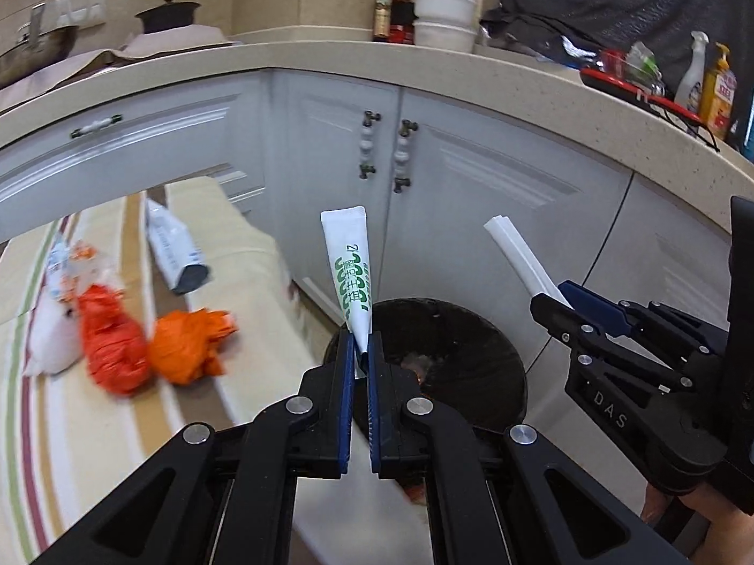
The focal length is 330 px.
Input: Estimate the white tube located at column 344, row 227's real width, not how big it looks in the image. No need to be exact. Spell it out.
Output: Sixteen millimetres.
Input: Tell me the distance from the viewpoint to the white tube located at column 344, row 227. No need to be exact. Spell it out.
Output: One hundred sixty-seven millimetres.
